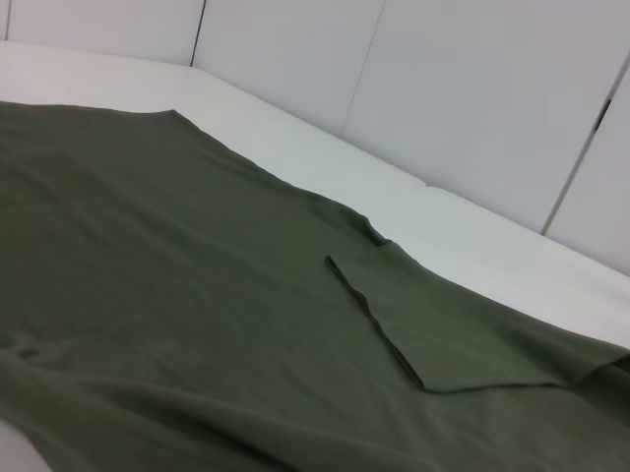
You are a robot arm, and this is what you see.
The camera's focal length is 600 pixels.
**Is the point at column 124, row 32 in excess of 0.4 m from the lens?**
yes

**What distance is there between the point at column 124, row 32 and the point at column 349, row 73? No need to be exact.**
Around 0.41 m, point to point.

**Could you check which is nearer to the camera, the point at column 57, row 434 or the point at column 227, row 388?**
The point at column 57, row 434 is nearer the lens.

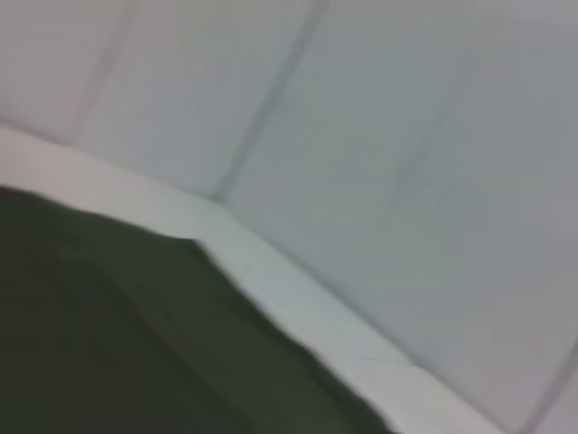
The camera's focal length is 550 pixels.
**Is the point at column 77, row 372 in excess of 0.2 m from the lens?**
yes

**What distance is there between the point at column 483, row 188 and the point at column 433, row 141? No need to be exact.**
Around 0.13 m, point to point.

**Could you check which is nearer to the camera, the point at column 167, row 174 or the point at column 129, row 254?**
The point at column 129, row 254 is nearer the lens.

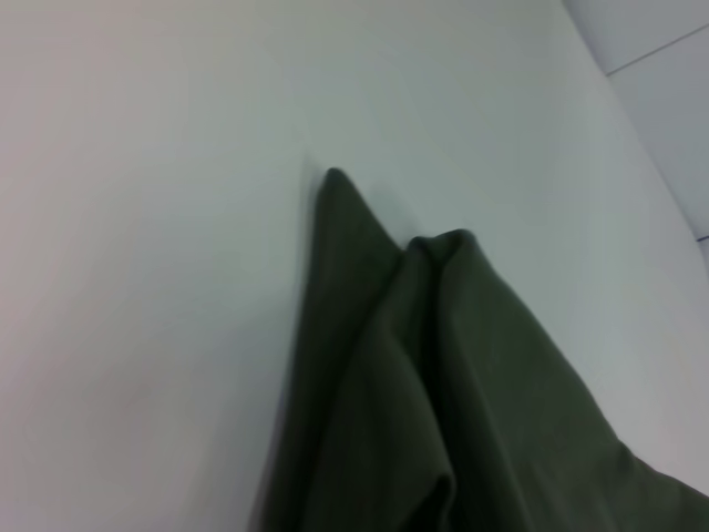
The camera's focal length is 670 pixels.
**Is the point at column 707, row 327 in excess of 0.74 m from the lens?**
yes

**What distance is there between the point at column 221, row 33 and the point at column 115, row 19? No need to be exact.**
Around 0.05 m, point to point.

**Could you check which is nearer to the camera, the point at column 617, row 467 or the point at column 191, row 273?**
The point at column 191, row 273 is nearer the lens.

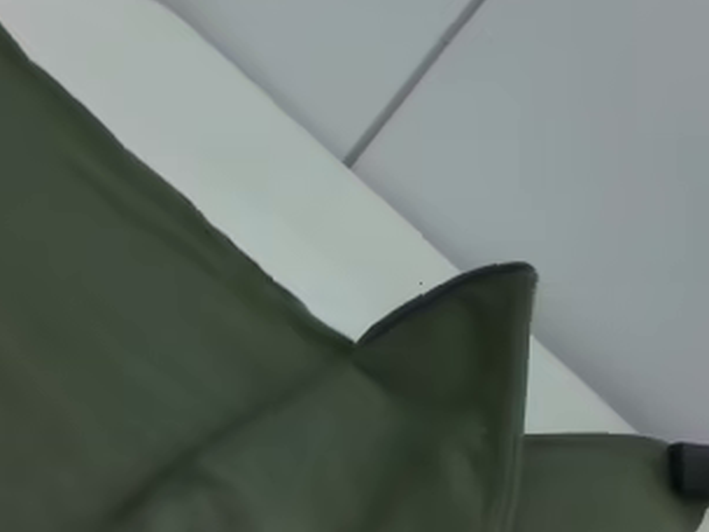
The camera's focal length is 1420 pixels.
**Is the point at column 404, row 176 in excess of 0.4 m from the lens?**
yes

**What distance is there between the point at column 588, row 241 and the point at column 404, row 176? No need to be exact.**
Around 0.13 m, point to point.

**Could you check which is nearer to the camera, the point at column 201, row 227 or the point at column 462, row 120?**
The point at column 201, row 227 is nearer the lens.

